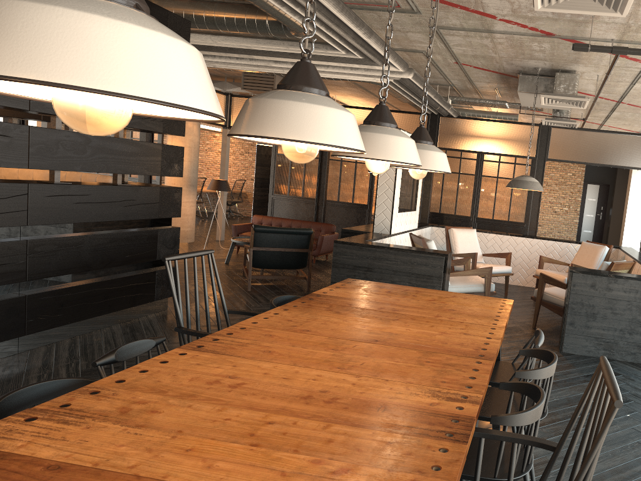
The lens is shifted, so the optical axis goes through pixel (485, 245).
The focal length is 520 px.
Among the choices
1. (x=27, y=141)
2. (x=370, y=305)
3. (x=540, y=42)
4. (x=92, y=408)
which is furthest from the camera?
(x=540, y=42)

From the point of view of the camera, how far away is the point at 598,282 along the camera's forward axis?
4.99 meters

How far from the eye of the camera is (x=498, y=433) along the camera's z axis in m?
1.69

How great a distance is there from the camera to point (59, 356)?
368 centimetres

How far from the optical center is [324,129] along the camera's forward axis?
51.7 inches

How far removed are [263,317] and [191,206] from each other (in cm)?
800

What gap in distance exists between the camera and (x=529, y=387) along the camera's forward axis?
7.03 feet

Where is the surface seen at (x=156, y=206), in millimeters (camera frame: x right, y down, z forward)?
(-2975, -356, 4710)

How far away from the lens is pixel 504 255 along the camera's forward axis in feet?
25.0

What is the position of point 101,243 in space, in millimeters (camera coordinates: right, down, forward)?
(-3074, -20, 4169)

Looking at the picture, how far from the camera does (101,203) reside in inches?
162

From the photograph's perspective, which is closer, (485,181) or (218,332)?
(218,332)

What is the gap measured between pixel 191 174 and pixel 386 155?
8649mm

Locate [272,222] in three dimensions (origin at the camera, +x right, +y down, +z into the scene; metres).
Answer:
(-3.69, -0.41, 9.01)

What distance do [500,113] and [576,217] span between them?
192 inches

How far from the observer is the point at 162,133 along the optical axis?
4.70 metres

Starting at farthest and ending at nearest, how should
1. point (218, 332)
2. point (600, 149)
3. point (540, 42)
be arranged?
point (600, 149) > point (540, 42) > point (218, 332)

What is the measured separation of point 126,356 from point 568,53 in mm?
5122

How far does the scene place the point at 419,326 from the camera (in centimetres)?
257

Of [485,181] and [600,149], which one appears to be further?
[485,181]

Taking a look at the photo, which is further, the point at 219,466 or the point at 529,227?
the point at 529,227

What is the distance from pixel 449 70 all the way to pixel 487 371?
19.9ft

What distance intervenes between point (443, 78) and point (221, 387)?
22.9 feet
